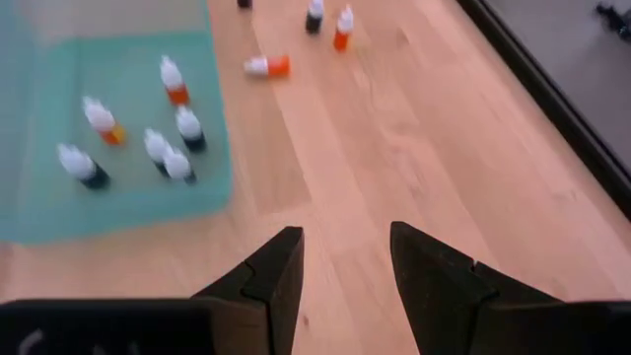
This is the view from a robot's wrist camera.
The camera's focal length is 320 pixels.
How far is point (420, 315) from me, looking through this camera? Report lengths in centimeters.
approximately 8.3 centimeters
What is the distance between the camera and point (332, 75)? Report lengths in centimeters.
approximately 36.2 centimeters
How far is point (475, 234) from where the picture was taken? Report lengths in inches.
approximately 11.3 inches
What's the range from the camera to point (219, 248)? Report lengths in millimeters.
approximately 256 millimeters
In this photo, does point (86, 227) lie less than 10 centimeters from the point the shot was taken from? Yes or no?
no
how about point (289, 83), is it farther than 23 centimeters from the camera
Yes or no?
yes
